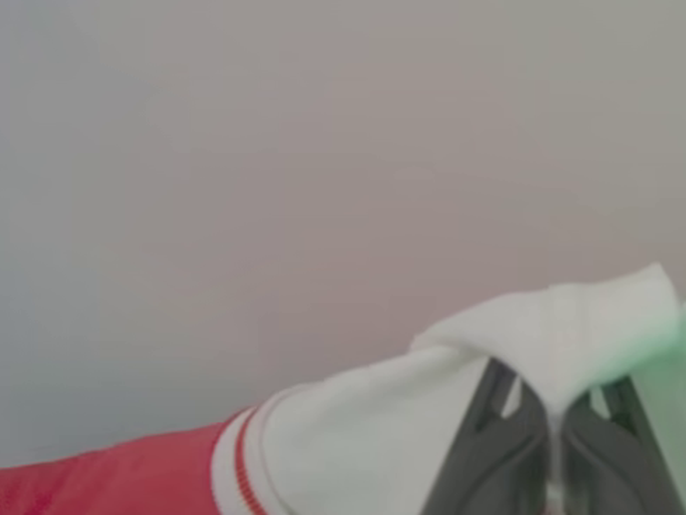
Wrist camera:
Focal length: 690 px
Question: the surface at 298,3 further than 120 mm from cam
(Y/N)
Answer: Y

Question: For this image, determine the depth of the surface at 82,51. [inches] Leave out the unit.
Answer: 13.5

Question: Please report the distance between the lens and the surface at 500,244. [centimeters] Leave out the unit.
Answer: 33.0

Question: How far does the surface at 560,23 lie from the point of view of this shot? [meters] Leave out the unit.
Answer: 0.250

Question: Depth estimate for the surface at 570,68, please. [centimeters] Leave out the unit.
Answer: 26.0

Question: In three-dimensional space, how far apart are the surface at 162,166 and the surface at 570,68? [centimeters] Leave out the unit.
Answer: 20.6

